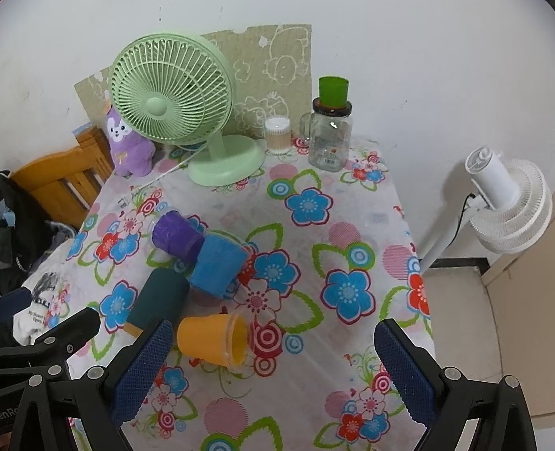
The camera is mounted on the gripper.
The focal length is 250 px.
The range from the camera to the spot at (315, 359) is 28.1 cm.
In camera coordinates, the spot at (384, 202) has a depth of 44.0 cm.
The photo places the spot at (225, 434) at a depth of 22.1 cm.
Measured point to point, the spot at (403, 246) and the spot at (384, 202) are 10.1 cm apart.
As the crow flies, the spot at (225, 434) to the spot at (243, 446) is 2.8 cm.
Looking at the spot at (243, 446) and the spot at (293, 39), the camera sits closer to the spot at (243, 446).
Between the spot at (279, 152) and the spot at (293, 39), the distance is 26.7 cm.
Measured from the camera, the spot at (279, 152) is 54.8 cm away.
